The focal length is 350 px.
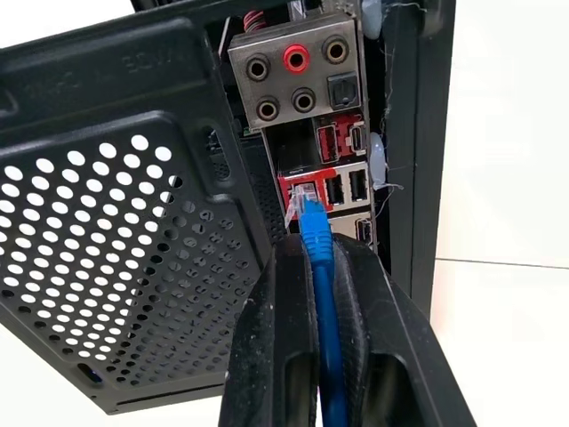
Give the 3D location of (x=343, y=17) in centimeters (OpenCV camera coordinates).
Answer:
(1.7, -5.3, 9.3)

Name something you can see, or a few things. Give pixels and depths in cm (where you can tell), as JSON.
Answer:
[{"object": "narrow connector strip", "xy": [325, 168], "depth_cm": 11.7}, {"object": "blue ethernet cable", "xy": [322, 294]}, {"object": "perforated vent grille", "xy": [116, 267], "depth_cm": 13.3}, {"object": "clear-blue plug", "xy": [304, 202]}]

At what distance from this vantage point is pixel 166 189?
11.6 centimetres

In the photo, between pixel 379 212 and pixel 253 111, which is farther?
pixel 379 212

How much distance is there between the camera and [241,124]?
109 mm

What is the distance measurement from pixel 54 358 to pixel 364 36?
0.181 m

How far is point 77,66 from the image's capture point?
0.300ft

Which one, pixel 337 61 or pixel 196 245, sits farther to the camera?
pixel 196 245

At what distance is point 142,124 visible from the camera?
10.2 centimetres

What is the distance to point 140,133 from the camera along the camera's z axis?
0.339ft

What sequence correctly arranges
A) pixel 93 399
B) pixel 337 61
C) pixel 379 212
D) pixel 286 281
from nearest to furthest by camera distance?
pixel 286 281 < pixel 337 61 < pixel 379 212 < pixel 93 399

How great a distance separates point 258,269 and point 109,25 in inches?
3.75

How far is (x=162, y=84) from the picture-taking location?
9.6 centimetres

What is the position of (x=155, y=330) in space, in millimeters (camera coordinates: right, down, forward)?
(-57, 53, 159)

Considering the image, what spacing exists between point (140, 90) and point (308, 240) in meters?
0.062

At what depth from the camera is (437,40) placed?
0.093 metres

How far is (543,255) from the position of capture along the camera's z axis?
22.4cm

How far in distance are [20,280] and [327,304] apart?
0.121 meters
